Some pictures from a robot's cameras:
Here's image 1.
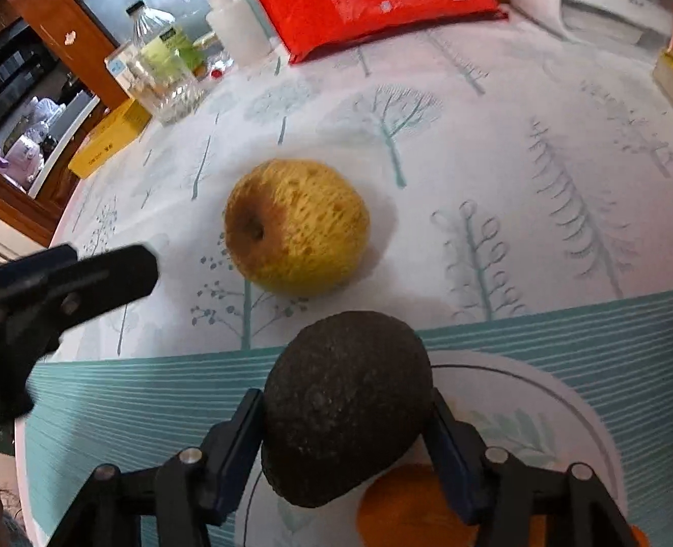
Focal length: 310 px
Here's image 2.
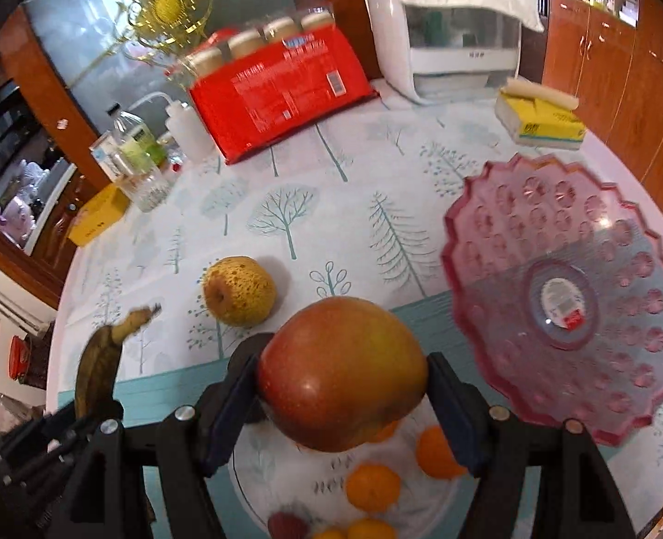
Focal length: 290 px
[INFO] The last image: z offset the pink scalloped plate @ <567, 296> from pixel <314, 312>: 10.6cm
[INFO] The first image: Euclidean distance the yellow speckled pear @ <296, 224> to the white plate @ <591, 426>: 16.1cm
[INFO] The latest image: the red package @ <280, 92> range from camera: 37.8cm
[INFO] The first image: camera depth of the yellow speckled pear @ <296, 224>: 12.2cm
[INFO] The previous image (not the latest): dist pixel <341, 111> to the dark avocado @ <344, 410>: 23.0cm
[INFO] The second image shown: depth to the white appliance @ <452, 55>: 31.9cm
